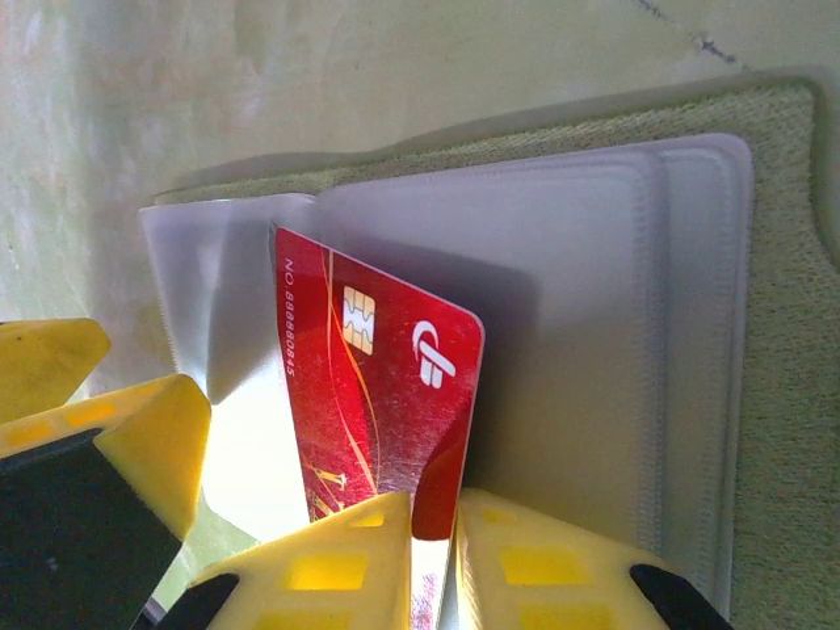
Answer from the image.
The red credit card — left of the gripper or not?
a. Yes
b. No
Answer:
a
How far forward, along the gripper's axis, is the red credit card from the tips of the jaws, in cm?
Answer:
1.9cm
Vertically, in the gripper's view, how far is the red credit card from the jaws' center line?
a. 2.3cm up
b. 2.3cm down
Answer:
a
